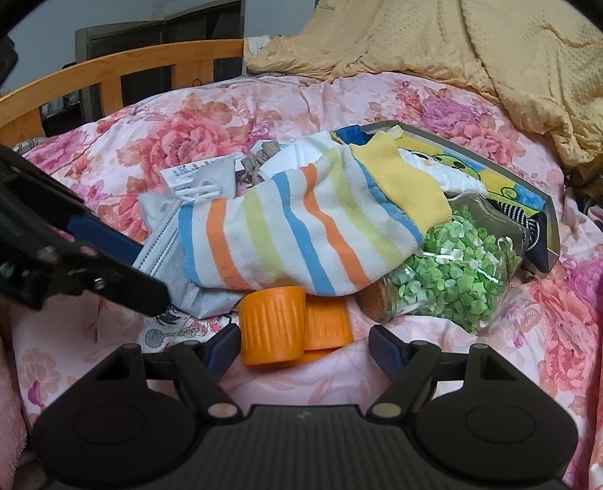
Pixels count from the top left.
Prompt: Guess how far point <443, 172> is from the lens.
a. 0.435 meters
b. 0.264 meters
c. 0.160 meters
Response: b. 0.264 meters

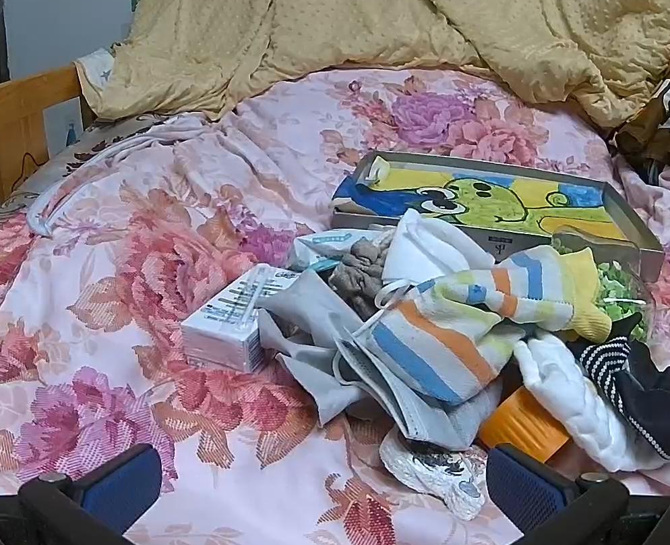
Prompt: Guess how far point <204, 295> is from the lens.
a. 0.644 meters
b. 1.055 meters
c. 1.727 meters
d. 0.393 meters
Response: d. 0.393 meters

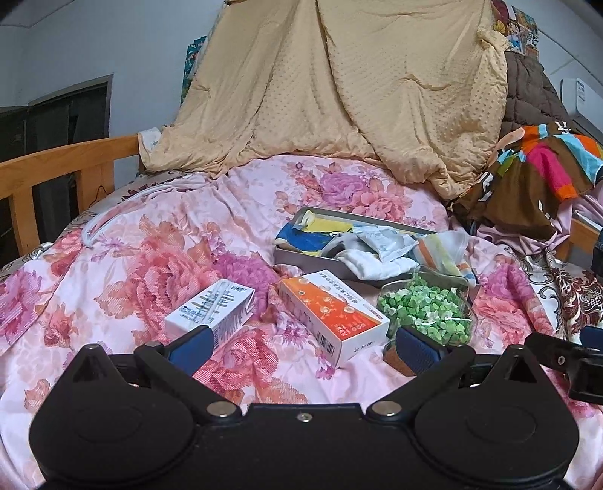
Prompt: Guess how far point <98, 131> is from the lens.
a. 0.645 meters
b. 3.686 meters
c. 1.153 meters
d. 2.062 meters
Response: c. 1.153 meters

